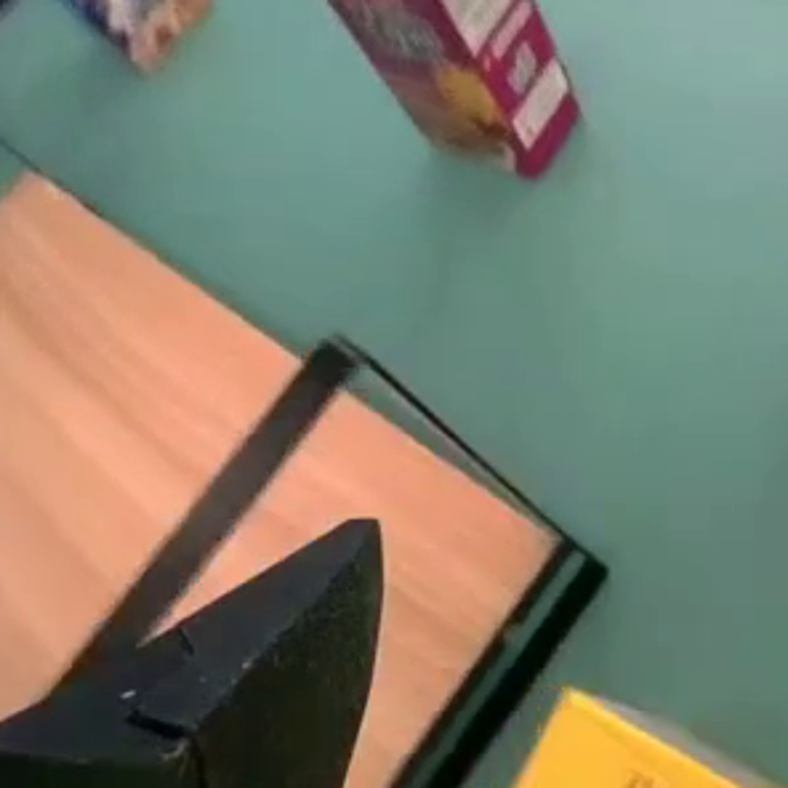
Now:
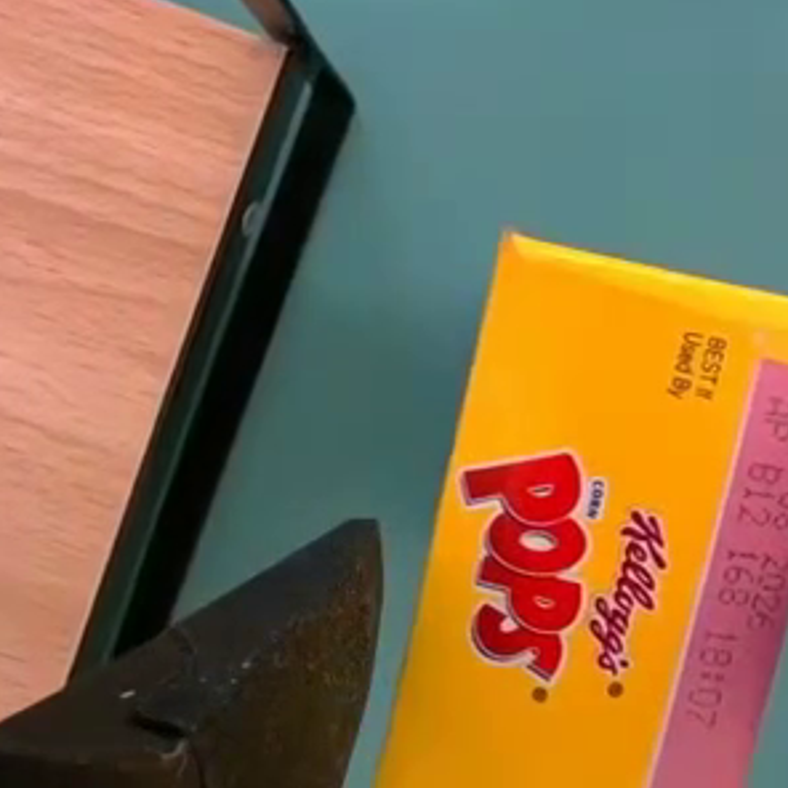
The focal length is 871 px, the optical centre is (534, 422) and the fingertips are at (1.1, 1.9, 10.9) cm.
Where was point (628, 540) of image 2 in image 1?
out of view
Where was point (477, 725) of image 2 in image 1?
out of view
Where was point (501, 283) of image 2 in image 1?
[559, 717]
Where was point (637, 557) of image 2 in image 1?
out of view
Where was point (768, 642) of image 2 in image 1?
out of view
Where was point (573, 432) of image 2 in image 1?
out of view
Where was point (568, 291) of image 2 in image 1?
[588, 730]
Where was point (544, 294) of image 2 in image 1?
[576, 729]
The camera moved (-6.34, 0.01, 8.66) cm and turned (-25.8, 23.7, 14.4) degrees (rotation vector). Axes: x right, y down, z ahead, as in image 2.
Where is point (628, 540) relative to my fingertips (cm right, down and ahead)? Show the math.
In image 1: out of view, so can't triangulate
Estimated depth ≈ 9.4 cm
Right of the camera = (x - centre x) * depth / focal length = (628 - 534) * 9.4 / 871 = 1.0 cm
Down from the camera = (y - centre y) * depth / focal length = (540 - 422) * 9.4 / 871 = 1.3 cm
From the fingertips = (right, down, depth) - fingertips = (1.0, 1.3, 9.4) - (1.1, 1.9, 10.9) = (-0.1, -0.6, -1.5) cm
Between the fingers? maybe
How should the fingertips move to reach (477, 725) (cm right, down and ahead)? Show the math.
In image 1: out of view, so can't triangulate
Estimated depth ≈ 9.7 cm
Right of the camera = (x - centre x) * depth / focal length = (477 - 534) * 9.7 / 871 = -0.6 cm
Down from the camera = (y - centre y) * depth / focal length = (725 - 422) * 9.7 / 871 = 3.4 cm
From the fingertips = (right, down, depth) - fingertips = (-0.6, 3.4, 9.7) - (1.1, 1.9, 10.9) = (-1.7, 1.5, -1.2) cm
Between the fingers? maybe
